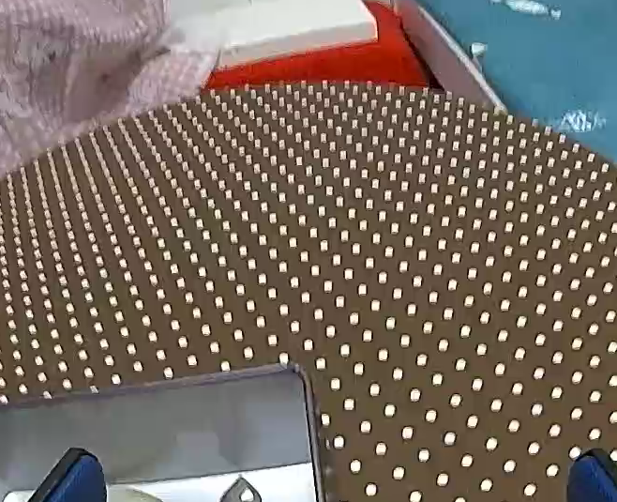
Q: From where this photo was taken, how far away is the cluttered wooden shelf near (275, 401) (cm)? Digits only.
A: no cluttered wooden shelf visible
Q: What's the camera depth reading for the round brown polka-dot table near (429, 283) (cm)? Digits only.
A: 26.4
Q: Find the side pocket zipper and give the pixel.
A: not in frame
